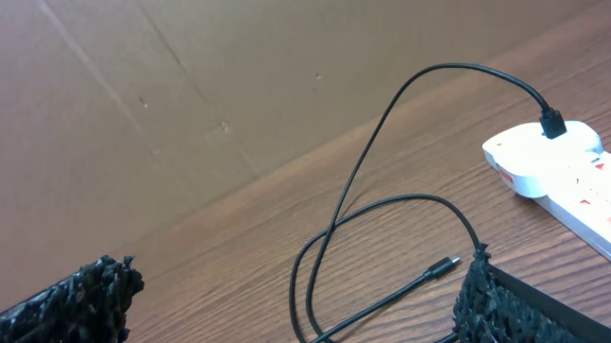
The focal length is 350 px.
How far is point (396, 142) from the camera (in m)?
0.513
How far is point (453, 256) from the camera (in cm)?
30.1
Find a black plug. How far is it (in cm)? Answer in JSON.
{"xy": [553, 123], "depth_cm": 26.9}
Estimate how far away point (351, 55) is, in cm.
58.4
